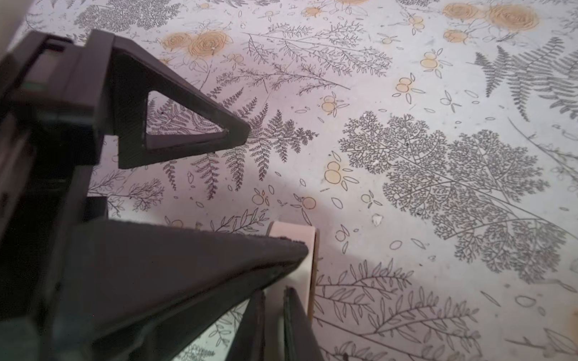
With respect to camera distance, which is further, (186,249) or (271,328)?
(271,328)

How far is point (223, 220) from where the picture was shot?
157 millimetres

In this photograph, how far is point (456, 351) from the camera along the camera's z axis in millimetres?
121

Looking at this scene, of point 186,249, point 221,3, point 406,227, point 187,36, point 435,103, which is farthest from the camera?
point 221,3

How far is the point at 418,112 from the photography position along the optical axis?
18.5 cm

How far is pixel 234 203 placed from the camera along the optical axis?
16.2 cm

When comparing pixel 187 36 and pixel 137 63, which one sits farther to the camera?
pixel 187 36

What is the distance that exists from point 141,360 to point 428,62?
10.12 inches

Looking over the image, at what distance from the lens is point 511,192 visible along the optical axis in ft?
0.501

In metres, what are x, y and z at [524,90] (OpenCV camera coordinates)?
(0.174, -0.063, 0.187)

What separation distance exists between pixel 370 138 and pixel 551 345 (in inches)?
5.02

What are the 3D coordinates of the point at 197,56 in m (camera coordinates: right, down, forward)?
(-0.096, -0.122, 0.240)

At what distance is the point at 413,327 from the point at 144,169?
0.195m

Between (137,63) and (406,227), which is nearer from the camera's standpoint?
(137,63)

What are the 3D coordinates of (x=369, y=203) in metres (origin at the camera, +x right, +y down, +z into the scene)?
(0.050, 0.013, 0.155)

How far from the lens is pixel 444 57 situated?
0.209m

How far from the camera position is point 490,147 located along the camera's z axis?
167 millimetres

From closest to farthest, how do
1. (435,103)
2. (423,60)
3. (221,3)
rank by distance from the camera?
(435,103)
(423,60)
(221,3)

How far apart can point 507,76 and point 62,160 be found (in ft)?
0.916

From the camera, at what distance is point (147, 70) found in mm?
106

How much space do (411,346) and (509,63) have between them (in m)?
0.215

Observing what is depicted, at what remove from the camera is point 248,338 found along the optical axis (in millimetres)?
70

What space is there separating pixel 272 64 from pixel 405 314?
20.5 cm
